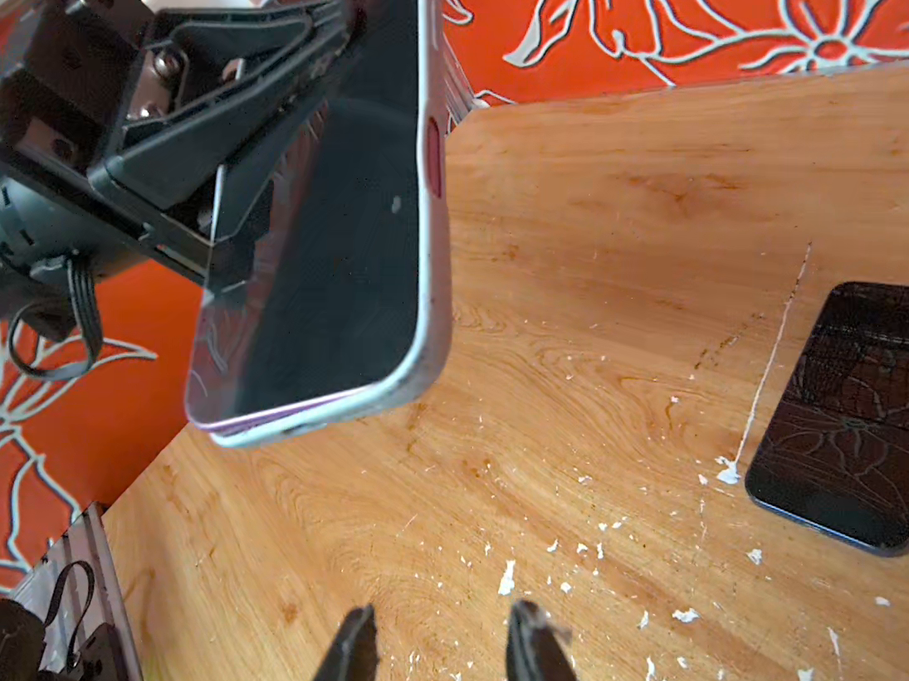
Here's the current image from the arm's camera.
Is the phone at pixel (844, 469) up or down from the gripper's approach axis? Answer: The gripper should go down.
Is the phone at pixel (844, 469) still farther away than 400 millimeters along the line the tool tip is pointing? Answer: No
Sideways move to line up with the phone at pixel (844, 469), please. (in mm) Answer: About 202 millimeters to the right, I think.
